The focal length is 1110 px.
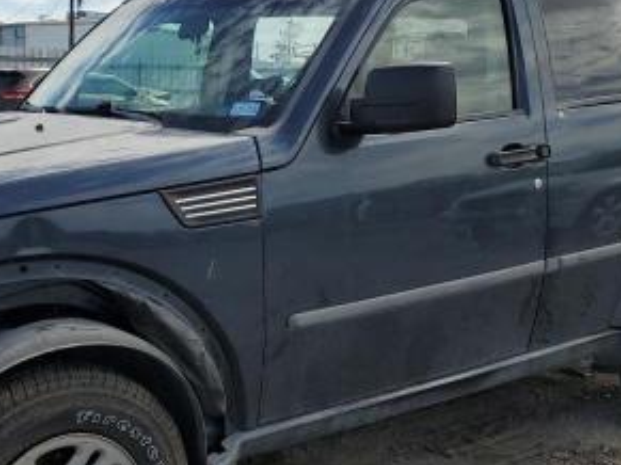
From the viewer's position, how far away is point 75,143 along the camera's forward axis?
11.0ft

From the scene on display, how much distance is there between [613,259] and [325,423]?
152 cm

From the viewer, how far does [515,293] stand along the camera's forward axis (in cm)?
411

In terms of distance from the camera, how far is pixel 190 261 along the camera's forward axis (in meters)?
3.18

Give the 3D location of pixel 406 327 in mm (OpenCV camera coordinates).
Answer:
(318, 318, 3754)

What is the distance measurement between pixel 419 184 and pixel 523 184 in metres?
0.53

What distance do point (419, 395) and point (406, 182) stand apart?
2.50 ft

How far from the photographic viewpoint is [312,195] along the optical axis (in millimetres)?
3438

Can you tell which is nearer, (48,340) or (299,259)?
(48,340)

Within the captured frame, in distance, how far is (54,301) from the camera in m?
2.99

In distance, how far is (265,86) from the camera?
3602 mm

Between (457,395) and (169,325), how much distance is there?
1.36 metres

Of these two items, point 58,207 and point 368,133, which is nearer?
point 58,207

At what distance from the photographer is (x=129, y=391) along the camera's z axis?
3038 mm

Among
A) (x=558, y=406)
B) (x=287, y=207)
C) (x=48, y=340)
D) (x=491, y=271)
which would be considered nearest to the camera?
(x=48, y=340)

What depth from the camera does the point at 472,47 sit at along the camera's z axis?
160 inches

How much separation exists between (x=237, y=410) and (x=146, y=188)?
2.54 ft

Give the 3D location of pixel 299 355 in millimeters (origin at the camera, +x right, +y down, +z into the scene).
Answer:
(-34, 384, 3481)

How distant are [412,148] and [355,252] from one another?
419mm

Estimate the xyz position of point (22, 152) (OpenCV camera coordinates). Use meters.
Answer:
(-0.84, -0.24, 3.22)

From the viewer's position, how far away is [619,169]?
14.6 feet

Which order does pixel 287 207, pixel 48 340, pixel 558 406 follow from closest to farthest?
1. pixel 48 340
2. pixel 287 207
3. pixel 558 406
